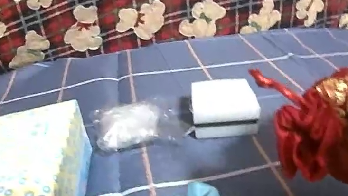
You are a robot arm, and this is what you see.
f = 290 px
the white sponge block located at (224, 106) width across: 5.7 centimetres
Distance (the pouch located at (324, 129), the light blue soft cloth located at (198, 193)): 6.2 centimetres
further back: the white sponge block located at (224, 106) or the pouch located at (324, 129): the white sponge block
